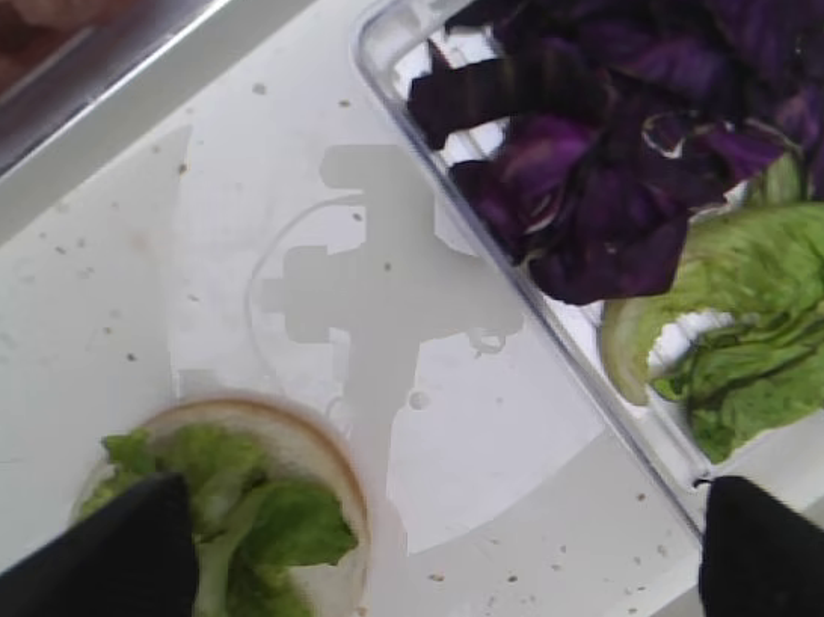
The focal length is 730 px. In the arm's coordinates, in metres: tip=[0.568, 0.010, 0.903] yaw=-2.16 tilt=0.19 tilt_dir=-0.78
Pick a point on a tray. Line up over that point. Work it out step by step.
Tray: pixel (812, 457)
Spot straight below the gripper: (431, 357)
Offset right in the picture ≈ 0.133 m
Offset up in the picture ≈ -0.036 m
Picture right, in the arm's axes = (cos(yaw), sin(yaw)) = (cos(-2.16), sin(-2.16)) = (-0.556, -0.831)
Picture up, in the arm's axes = (-sin(yaw), cos(yaw)) = (0.831, -0.556)
Move = offset right * picture right + offset up * picture up = 0.133 * (-0.556, -0.831) + (-0.036) * (0.831, -0.556) = (-0.104, -0.091) m
Target = tip + move = (0.568, 0.010) + (-0.104, -0.091) = (0.464, -0.081) m
Length of the move = sqrt((-0.104)^2 + (-0.091)^2) = 0.138 m
Lined up already (within 0.02 m)? 0.138 >= 0.02, so no
